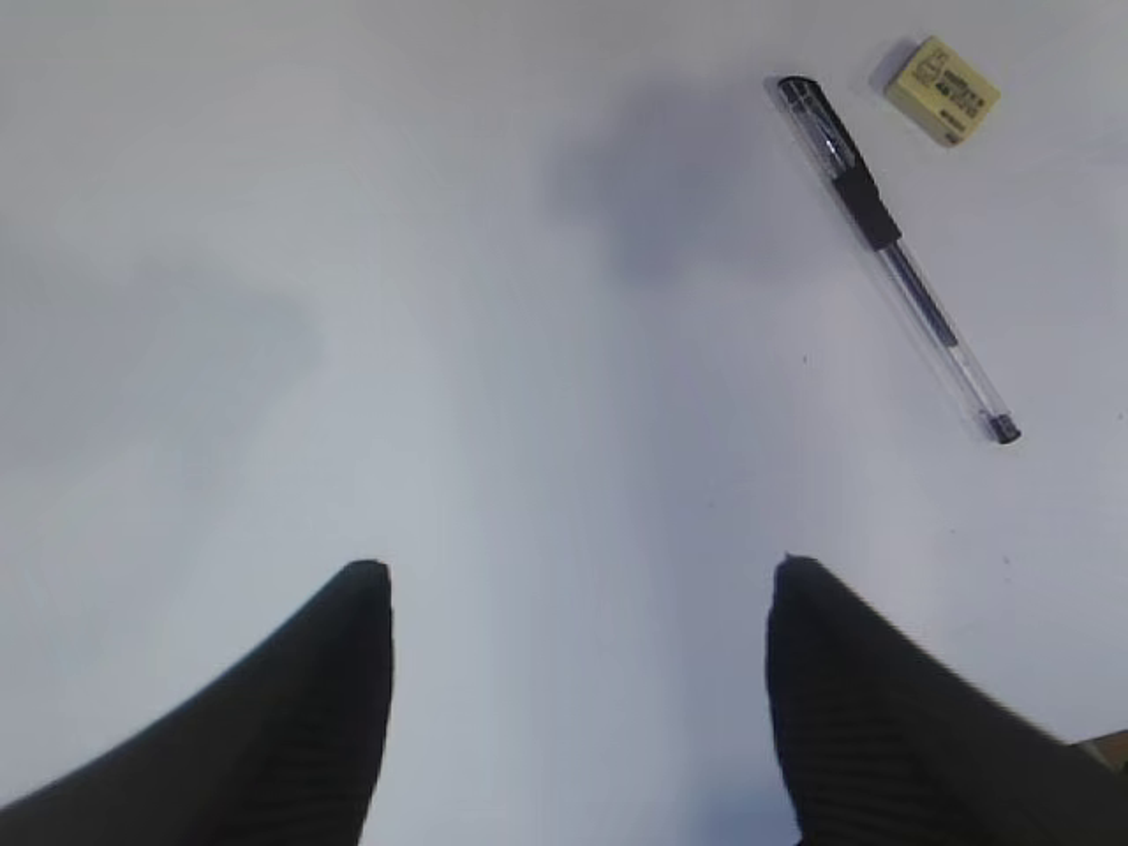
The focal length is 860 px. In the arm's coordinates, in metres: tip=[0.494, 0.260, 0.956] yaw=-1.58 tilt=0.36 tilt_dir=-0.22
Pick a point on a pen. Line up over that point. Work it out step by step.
Pen: pixel (832, 145)
Going straight down, the gripper lands at: (532, 479)
Error right in the picture ≈ 0.103 m
Error up in the picture ≈ 0.117 m
Picture right, in the arm's axes = (cos(yaw), sin(yaw)) = (cos(-1.58), sin(-1.58)) = (-0.009, -1.000)
Picture up, in the arm's axes = (-sin(yaw), cos(yaw)) = (1.000, -0.009)
Move = error right × picture right + error up × picture up = 0.103 × (-0.009, -1.000) + 0.117 × (1.000, -0.009) = (0.116, -0.104) m
Target = tip + move = (0.494, 0.260) + (0.116, -0.104) = (0.610, 0.156) m
Distance to move = √(0.116² + (-0.104)²) = 0.156 m
Already lined up (within 0.02 m)? 0.156 ≥ 0.02, so no
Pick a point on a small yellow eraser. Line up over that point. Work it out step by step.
Small yellow eraser: pixel (938, 89)
Going straight down, the gripper lands at: (532, 479)
Error right in the picture ≈ 0.139 m
Error up in the picture ≈ 0.135 m
Picture right, in the arm's axes = (cos(yaw), sin(yaw)) = (cos(-1.58), sin(-1.58)) = (-0.009, -1.000)
Picture up, in the arm's axes = (-sin(yaw), cos(yaw)) = (1.000, -0.009)
Move = error right × picture right + error up × picture up = 0.139 × (-0.009, -1.000) + 0.135 × (1.000, -0.009) = (0.134, -0.140) m
Target = tip + move = (0.494, 0.260) + (0.134, -0.140) = (0.628, 0.120) m
Distance to move = √(0.134² + (-0.140)²) = 0.194 m
Already lined up (within 0.02 m)? 0.194 ≥ 0.02, so no
